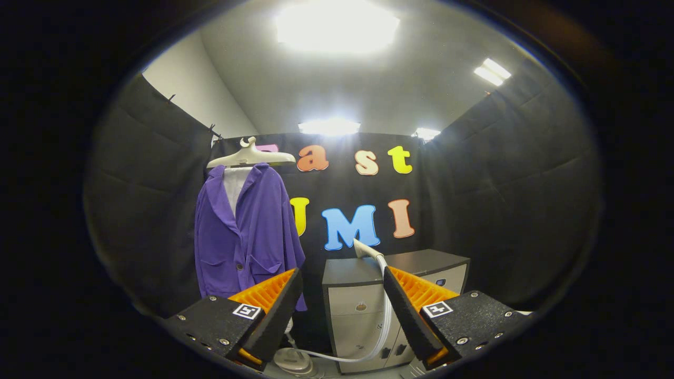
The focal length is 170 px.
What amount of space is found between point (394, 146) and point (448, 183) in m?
0.576

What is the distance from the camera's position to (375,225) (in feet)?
3.578

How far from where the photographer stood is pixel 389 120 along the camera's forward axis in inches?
120.28

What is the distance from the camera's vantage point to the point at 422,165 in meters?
1.253

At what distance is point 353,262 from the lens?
662 mm

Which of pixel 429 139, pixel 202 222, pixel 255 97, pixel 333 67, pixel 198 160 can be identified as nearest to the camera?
pixel 202 222

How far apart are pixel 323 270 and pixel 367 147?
107.3cm

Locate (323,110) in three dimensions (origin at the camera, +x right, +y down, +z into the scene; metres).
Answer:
(-0.357, -1.823, 2.838)

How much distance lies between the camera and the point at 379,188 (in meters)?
1.189

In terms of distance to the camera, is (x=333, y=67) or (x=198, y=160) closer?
(x=198, y=160)

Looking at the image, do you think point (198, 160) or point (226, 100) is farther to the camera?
point (226, 100)

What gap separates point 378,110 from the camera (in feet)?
9.048

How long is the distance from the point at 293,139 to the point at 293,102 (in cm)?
193.7

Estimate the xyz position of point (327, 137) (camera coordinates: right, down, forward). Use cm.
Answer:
(-12.5, -54.5, 131.2)

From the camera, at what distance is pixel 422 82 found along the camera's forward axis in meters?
1.858

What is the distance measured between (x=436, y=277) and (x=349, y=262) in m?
0.352

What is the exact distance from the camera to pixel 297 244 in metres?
0.540

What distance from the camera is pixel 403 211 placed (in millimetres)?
1134

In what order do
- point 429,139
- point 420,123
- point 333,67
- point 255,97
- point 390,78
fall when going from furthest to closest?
point 420,123 > point 255,97 > point 390,78 > point 333,67 > point 429,139

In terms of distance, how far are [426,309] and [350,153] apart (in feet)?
4.224

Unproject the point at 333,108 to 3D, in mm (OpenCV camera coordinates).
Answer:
(-176, -1832, 2754)

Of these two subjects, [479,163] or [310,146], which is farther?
[310,146]

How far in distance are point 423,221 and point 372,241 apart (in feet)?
1.331
